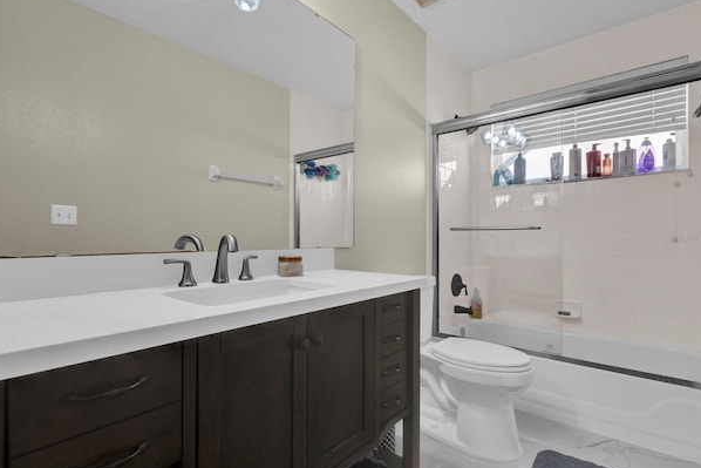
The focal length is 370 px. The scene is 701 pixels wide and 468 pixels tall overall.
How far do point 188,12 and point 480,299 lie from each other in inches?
97.5

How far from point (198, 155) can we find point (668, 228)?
107 inches

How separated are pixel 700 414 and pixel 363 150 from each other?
198 cm

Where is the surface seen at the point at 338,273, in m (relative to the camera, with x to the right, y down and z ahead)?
(-0.06, 0.18, 1.72)

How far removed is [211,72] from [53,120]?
0.54 m

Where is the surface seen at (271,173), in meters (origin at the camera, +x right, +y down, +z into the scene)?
(-0.33, -0.26, 1.58)

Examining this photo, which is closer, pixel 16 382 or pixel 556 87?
pixel 16 382

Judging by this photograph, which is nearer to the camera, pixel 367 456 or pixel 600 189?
pixel 367 456

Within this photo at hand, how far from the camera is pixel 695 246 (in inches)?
87.5

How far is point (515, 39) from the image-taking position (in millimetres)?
2686

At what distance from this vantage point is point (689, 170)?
89.2 inches

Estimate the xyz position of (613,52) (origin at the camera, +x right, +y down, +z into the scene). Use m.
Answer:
(1.80, -1.24, 2.57)

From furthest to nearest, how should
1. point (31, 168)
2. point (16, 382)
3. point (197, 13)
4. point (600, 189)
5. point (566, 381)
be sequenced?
point (600, 189) > point (566, 381) > point (197, 13) > point (31, 168) > point (16, 382)

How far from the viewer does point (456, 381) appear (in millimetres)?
1860

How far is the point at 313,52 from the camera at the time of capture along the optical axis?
5.77 ft

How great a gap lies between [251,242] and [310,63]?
88 centimetres

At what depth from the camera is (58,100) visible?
40.1 inches

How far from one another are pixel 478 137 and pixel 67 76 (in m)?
2.57

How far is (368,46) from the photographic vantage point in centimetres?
209

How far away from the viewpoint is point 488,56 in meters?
2.92

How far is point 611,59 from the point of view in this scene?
2580mm

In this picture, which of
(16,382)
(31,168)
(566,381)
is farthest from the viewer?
(566,381)

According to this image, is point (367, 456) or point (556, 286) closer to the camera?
point (367, 456)
